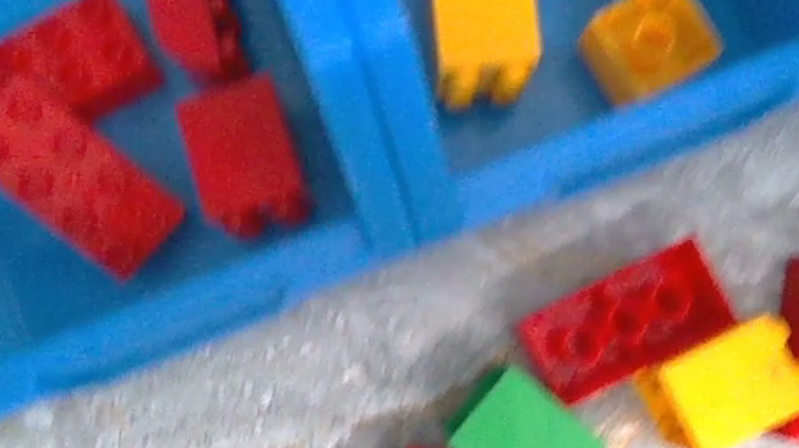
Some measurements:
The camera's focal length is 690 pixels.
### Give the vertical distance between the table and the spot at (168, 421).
Approx. 0.0 cm.

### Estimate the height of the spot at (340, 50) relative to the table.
Approx. 11.1 cm.

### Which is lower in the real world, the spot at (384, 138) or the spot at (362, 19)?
The spot at (384, 138).

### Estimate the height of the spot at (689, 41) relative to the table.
Approx. 2.4 cm.

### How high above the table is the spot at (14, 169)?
Approx. 3.8 cm.

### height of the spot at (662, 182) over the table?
Approx. 0.0 cm.

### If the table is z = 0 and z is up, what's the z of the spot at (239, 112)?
Approx. 3.5 cm.

